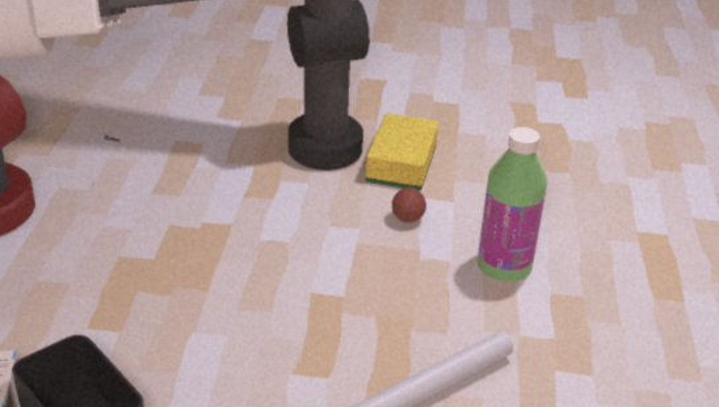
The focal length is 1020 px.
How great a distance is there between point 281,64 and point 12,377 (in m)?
0.69

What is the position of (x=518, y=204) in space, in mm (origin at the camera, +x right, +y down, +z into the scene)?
(161, 1, 1021)

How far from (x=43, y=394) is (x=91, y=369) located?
0.04 metres

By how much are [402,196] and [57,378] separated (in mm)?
424

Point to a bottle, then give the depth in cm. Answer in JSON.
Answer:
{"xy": [513, 209], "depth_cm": 102.5}

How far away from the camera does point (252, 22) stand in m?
1.57

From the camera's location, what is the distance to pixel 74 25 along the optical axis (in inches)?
30.89

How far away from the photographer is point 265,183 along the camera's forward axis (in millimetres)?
1213

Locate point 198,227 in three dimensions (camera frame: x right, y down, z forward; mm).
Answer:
(-179, 27, 1136)

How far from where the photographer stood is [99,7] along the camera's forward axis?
0.79 m

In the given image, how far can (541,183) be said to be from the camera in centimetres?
102.0

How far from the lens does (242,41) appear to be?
151.5 cm

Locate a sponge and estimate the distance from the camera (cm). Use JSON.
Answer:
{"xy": [402, 151], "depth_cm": 120.9}

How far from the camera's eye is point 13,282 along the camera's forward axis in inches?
41.25

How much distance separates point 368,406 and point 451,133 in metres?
0.52

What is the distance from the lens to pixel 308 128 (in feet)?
4.05
